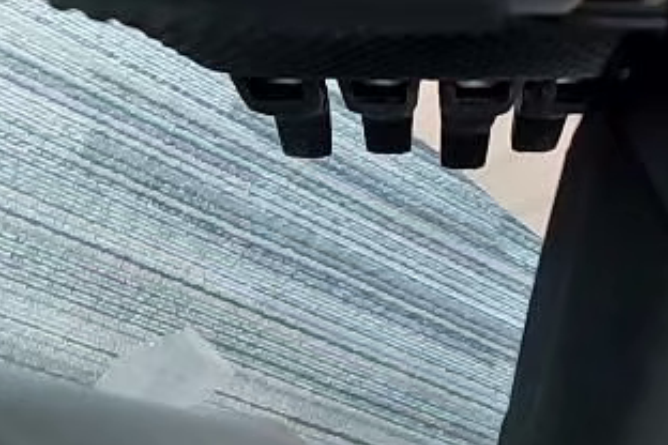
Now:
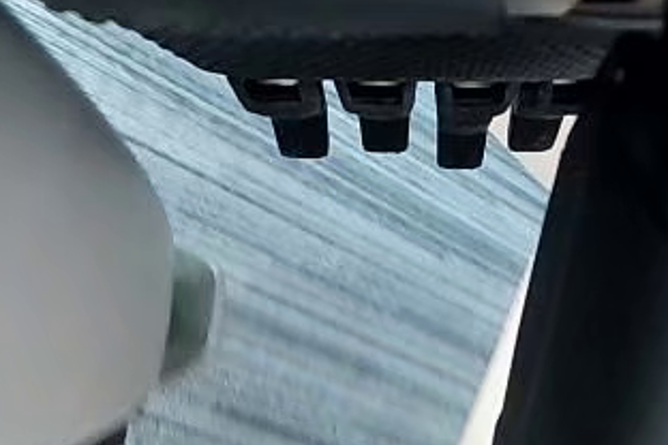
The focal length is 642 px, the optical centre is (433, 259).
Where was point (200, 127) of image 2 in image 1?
[234, 254]
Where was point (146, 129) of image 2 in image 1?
[179, 262]
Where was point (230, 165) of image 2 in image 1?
[267, 291]
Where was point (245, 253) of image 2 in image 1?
[287, 383]
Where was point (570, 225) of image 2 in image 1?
on the gripper
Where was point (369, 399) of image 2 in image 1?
out of view
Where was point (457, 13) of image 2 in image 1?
on the gripper
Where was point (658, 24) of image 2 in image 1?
on the gripper
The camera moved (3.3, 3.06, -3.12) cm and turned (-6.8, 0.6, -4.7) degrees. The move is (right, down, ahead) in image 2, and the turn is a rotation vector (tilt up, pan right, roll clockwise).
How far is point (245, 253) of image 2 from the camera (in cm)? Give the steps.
Same point in image 1: (287, 383)
Lens distortion: small
With the camera's turn undone = (287, 383) rotated by (6.8, -0.6, 4.7) degrees = (276, 293)
Shift in y = 293 - 253 = 40 px
Pixels from centre = 293 - 259 = 34 px
Depth = (focal length * move down - pixels from centre * move ahead) / shift = (642 * 3.06 - 34 * (-3.12)) / 40 = (1964.52 - (-106.08)) / 40 = 2070.6 / 40 = 51.8 cm
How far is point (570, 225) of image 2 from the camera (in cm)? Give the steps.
Same point in image 1: it moves with the camera, so can't triangulate
Depth by eye ≈ 6.3 cm
